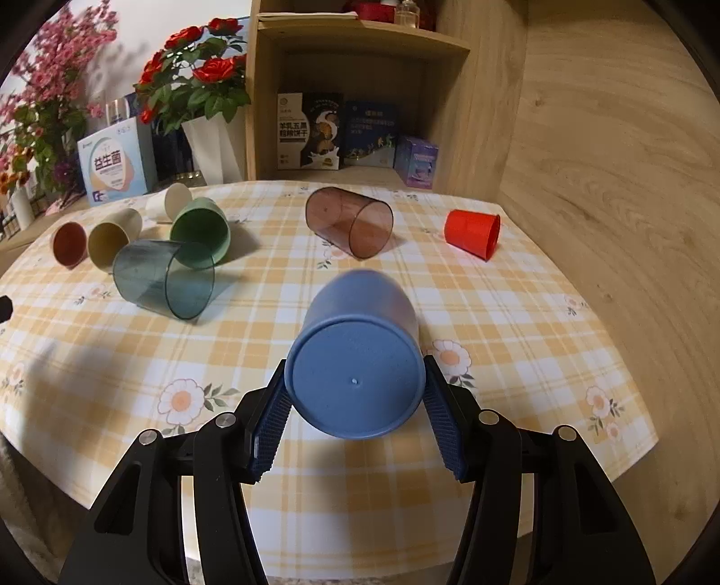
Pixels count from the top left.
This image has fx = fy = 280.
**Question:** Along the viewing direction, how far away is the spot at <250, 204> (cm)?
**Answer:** 43.0 centimetres or so.

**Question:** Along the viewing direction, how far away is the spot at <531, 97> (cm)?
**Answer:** I'd say 35.5 centimetres.

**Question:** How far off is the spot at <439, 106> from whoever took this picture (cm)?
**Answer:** The camera is 53.3 centimetres from the spot at <439, 106>.

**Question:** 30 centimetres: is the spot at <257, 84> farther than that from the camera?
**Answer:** yes

